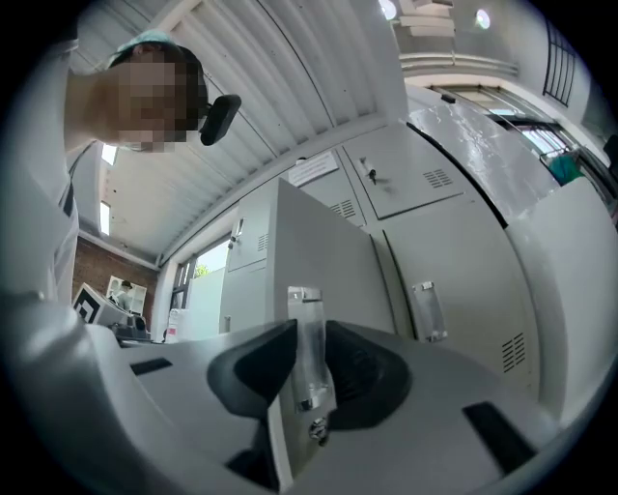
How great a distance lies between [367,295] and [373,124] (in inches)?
68.20

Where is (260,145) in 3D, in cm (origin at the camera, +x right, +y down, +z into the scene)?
(-57.8, -116.9, 142.6)

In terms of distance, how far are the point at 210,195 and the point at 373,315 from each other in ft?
8.156

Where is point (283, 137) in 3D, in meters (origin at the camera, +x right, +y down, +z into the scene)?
(-0.305, -1.229, 1.395)

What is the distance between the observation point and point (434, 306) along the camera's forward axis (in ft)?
0.697

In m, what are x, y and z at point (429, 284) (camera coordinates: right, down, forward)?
(0.230, 0.072, 0.232)

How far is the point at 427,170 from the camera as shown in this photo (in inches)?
12.77

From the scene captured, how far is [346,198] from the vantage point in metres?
0.420

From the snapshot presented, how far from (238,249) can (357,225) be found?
487 millimetres

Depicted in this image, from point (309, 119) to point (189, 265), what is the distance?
3.463m

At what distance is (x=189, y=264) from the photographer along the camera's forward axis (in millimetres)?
2661

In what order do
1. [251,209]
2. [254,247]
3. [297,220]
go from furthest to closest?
[251,209], [254,247], [297,220]

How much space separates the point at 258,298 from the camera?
1.395 feet

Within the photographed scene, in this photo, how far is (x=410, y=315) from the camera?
0.236m

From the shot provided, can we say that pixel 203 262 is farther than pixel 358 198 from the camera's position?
Yes

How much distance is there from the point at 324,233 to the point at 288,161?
5.304 feet

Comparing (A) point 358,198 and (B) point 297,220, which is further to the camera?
(A) point 358,198

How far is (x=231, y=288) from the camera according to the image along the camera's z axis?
19.93 inches

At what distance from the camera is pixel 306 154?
1.434m

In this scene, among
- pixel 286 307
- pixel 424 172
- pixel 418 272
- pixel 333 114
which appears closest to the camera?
pixel 286 307

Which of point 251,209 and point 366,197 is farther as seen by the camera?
point 251,209

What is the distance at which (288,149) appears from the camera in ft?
4.998

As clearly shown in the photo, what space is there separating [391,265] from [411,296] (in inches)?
3.02
